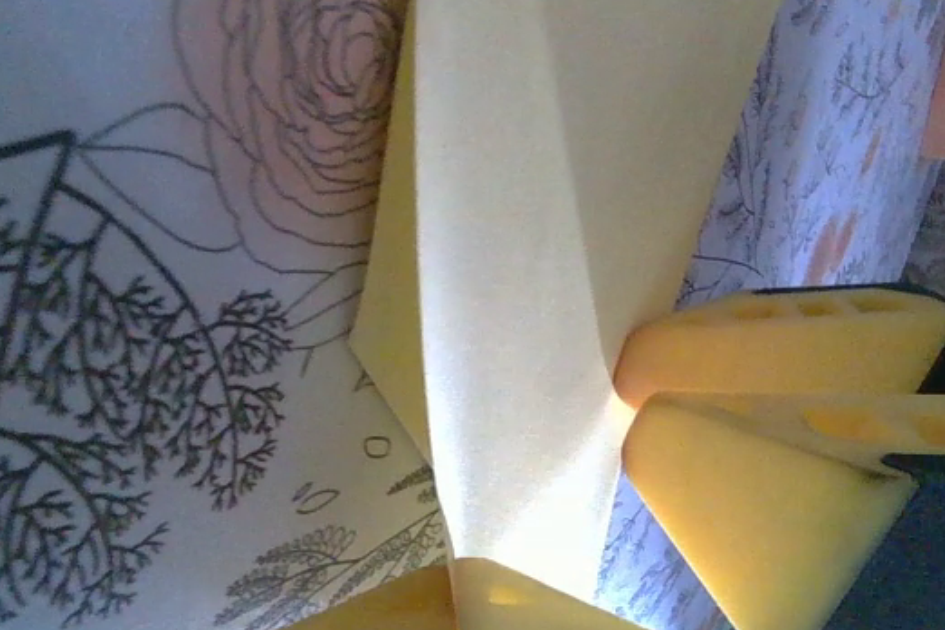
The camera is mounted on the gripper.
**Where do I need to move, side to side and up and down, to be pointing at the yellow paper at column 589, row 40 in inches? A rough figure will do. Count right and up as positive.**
1, 3

